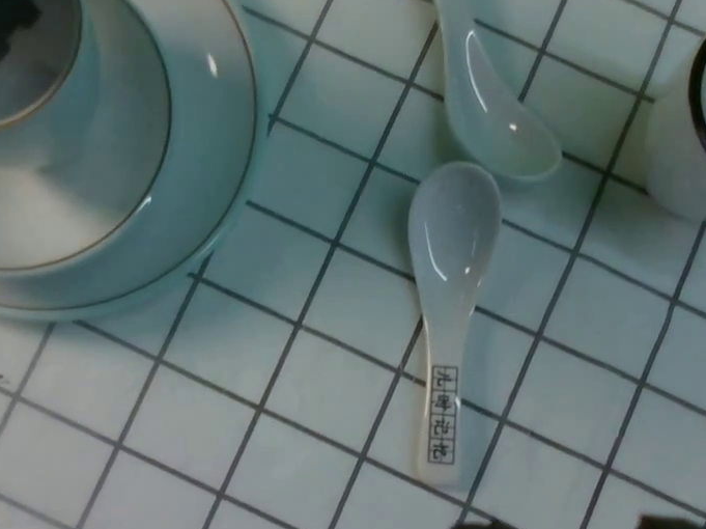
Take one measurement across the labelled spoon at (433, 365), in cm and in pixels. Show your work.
Physical size ≈ 13.3 cm
Opposite edges: (418, 476), (462, 163)
Apparent size = √((462 − 418)² + (476 − 163)²) = 316 px
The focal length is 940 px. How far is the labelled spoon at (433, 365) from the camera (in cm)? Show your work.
Depth = focal length × physical size / apparent size = 940 × 13.3 / 316 = 39.6 cm
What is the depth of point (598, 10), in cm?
43.0
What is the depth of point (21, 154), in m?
0.335
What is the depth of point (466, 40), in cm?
42.3
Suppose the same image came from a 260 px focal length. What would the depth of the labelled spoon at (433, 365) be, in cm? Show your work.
Depth = focal length × physical size / apparent size = 260 × 13.3 / 316 = 10.9 cm
